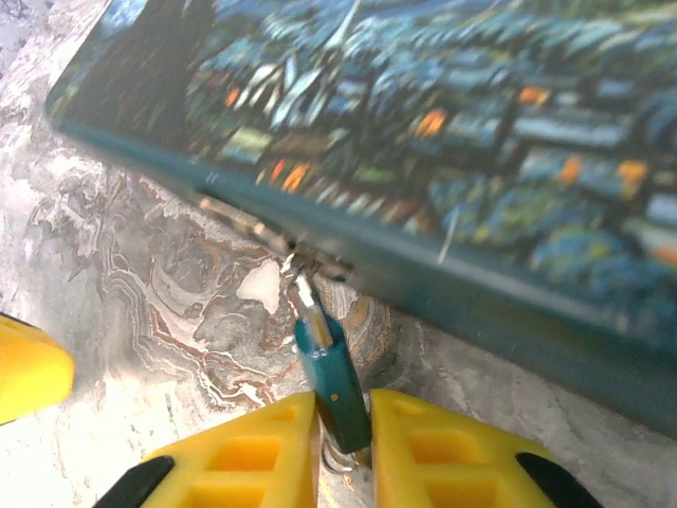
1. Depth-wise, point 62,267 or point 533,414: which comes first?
Point 533,414 is nearer the lens.
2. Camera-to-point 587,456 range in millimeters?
It's roughly 86 mm from the lens.
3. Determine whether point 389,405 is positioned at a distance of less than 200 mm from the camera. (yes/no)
Yes.
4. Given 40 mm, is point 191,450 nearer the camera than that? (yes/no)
No.
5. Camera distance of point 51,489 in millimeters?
162 mm from the camera.
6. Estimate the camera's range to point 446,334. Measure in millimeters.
Somewhere near 110 mm.
